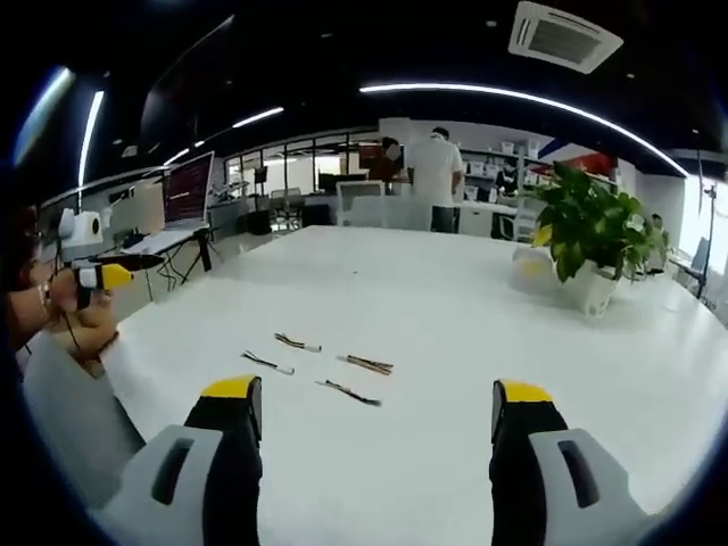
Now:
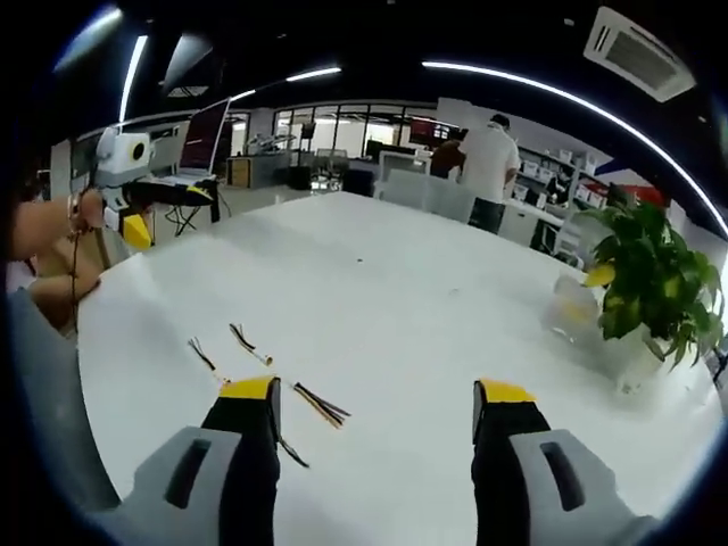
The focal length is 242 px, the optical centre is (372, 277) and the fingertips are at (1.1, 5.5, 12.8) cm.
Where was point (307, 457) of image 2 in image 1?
[375, 398]
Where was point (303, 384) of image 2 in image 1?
[353, 355]
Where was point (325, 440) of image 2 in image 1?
[383, 384]
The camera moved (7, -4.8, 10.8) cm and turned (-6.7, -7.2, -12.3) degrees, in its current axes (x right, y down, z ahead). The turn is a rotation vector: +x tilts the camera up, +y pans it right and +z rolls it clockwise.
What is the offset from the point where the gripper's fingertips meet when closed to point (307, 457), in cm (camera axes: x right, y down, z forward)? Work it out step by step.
Match in image 1: (375, 398)
Lens distortion: too large to triangulate
Estimated depth ~ 17.0 cm
Right of the camera ~ -5.9 cm
Down from the camera ~ 16.6 cm
Offset = (right, down, depth) - fingertips = (-5.9, 16.6, 17.0) - (1.1, 5.5, 12.8) = (-7.0, 11.1, 4.2) cm
Would the fingertips close on that exact spot? no
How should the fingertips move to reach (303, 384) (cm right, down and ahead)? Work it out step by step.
Match in image 1: (353, 355)
Lens distortion: small
Corrected for the turn = (353, 355) rotated by (6.7, 7.2, 12.3) degrees = (371, 322)
Shift in x = 371 - 303 = 68 px
Pixels from centre = 371 - 372 = -1 px
Depth = (focal length * move right - pixels from centre * move ahead) / shift = (242 * 7 - (-1) * 10.8) / 68 = (1694 - (-10.8)) / 68 = 1704.8 / 68 = 25.1 cm
Right of the camera ~ -7.9 cm
Down from the camera ~ 12.4 cm
Offset = (right, down, depth) - fingertips = (-7.9, 12.4, 25.1) - (1.1, 5.5, 12.8) = (-9.0, 6.9, 12.3) cm
Would the fingertips close on that exact spot? no
